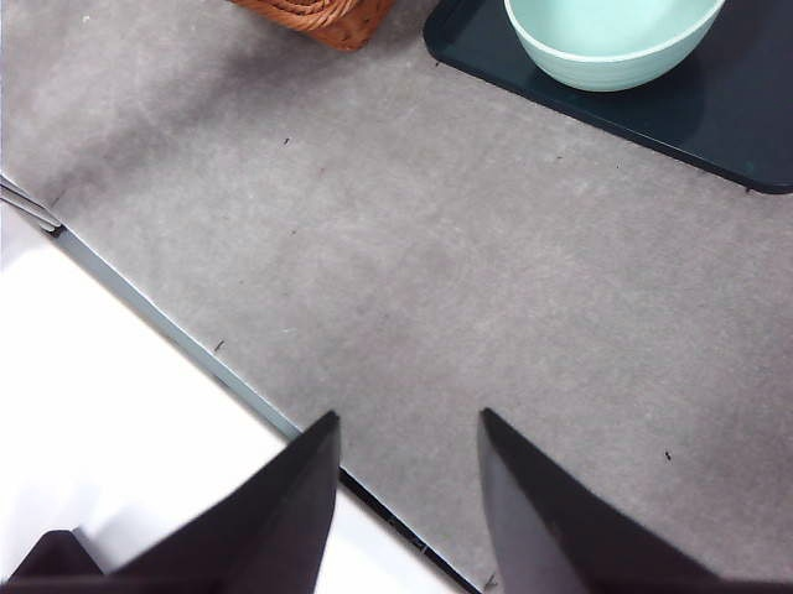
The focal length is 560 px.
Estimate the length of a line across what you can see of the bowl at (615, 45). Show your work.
Real size: about 9.0 cm
Edge pixels: (522, 46), (696, 46)
Apparent size = 696 - 522 = 174 px
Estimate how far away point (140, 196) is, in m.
0.440
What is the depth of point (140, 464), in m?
0.355
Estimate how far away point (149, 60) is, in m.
0.492
